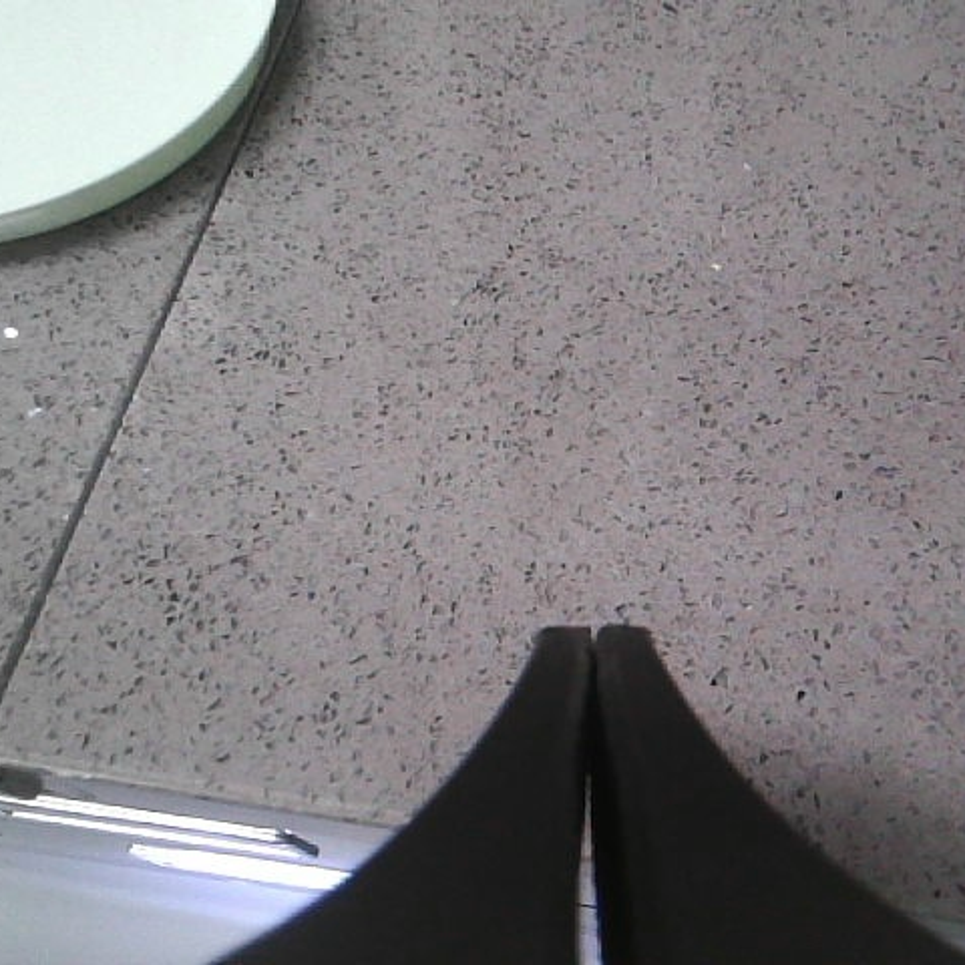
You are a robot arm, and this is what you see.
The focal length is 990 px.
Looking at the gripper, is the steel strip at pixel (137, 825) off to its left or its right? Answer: left
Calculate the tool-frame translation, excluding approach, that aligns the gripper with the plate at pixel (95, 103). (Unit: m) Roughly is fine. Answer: 0.15 m to the left / 0.06 m up
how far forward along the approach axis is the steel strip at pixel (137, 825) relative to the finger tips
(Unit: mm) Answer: 76 mm
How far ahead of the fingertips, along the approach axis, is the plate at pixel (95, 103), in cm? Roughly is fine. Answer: 22 cm
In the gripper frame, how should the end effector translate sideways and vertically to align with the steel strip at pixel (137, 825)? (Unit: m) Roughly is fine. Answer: 0.10 m to the left / 0.08 m down
